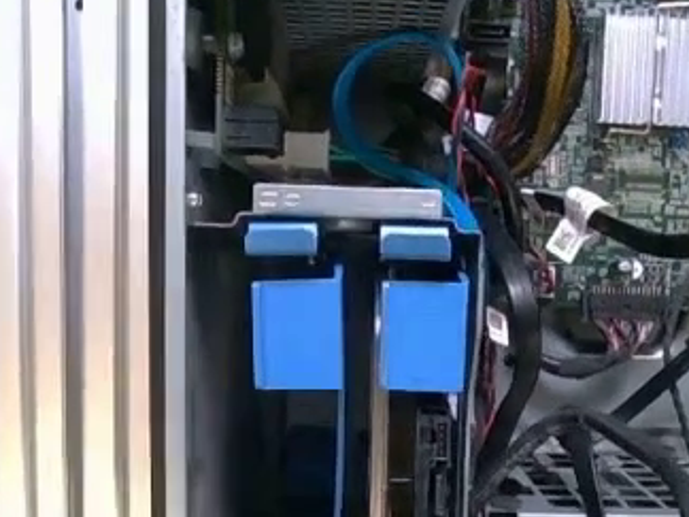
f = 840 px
(1) Depth of the spot at (556, 392) from the viewer? Reply in plain English.
Solution: Approximately 34.2 centimetres.
(2) What depth would a depth sensor at the camera report for the spot at (111, 367)? Reply in plain English.
Solution: Maybe 35.5 centimetres.
(3) So how far away from us is the spot at (334, 326) in this picture? Reply in plain English.
Solution: Looks like 19.8 centimetres.
(4) Does the spot at (500, 254) appear deeper in the image than the spot at (232, 469)? True or false?
Solution: False
(5) Give me the depth of the spot at (71, 54). Reply in plain English.
Solution: The depth is 35.8 centimetres.
(6) How far are the spot at (334, 326) and the spot at (500, 254) from each other? Reply in plain English.
Solution: The distance is about 6.2 centimetres.
(7) Range to the spot at (309, 152)? Reply in plain English.
Solution: That's 25.1 centimetres.
